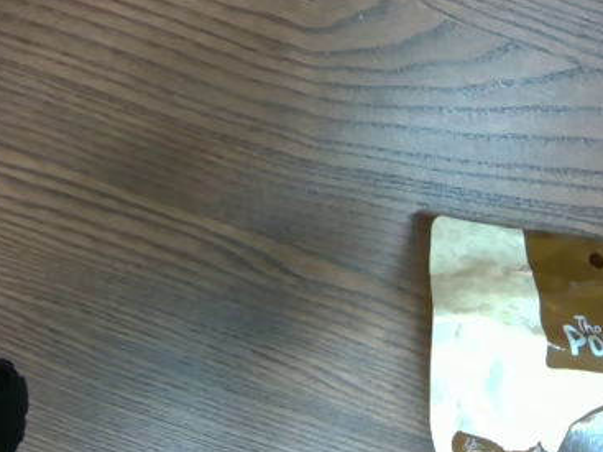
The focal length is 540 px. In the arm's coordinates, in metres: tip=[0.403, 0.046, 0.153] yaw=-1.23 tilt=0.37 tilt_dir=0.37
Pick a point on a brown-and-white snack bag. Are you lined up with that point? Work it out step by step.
Brown-and-white snack bag: pixel (559, 306)
Spot straight below the gripper: (309, 242)
Error right in the picture ≈ 0.115 m
Error up in the picture ≈ -0.026 m
Picture right, in the arm's axes = (cos(yaw), sin(yaw)) = (cos(-1.23), sin(-1.23)) = (0.334, -0.942)
Picture up, in the arm's axes = (-sin(yaw), cos(yaw)) = (0.942, 0.334)
Move = error right * picture right + error up * picture up = 0.115 * (0.334, -0.942) + (-0.026) * (0.942, 0.334) = (0.014, -0.117) m
New position = tip + move = (0.403, 0.046) + (0.014, -0.117) = (0.417, -0.071) m
Length of the move = sqrt(0.014^2 + (-0.117)^2) = 0.118 m
Lined up (within 0.02 m)? 0.118 >= 0.02, so no
